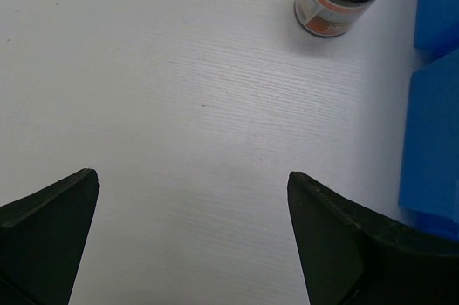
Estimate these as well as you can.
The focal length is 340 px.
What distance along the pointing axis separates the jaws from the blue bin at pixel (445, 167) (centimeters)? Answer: 6.8 centimeters
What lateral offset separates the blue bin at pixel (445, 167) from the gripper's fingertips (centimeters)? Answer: Right by 19.1 centimeters
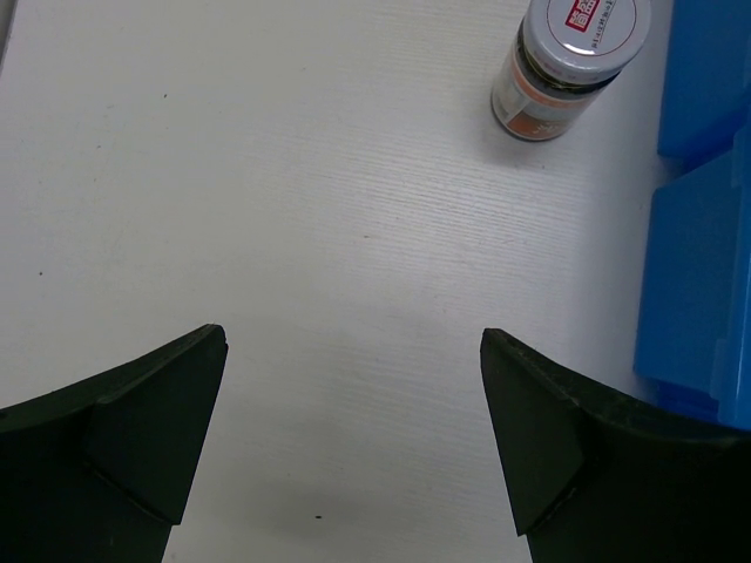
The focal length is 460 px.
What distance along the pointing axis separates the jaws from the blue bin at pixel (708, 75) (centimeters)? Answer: 18.7 centimeters
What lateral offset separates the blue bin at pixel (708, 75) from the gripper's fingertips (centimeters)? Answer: Right by 20.6 centimeters
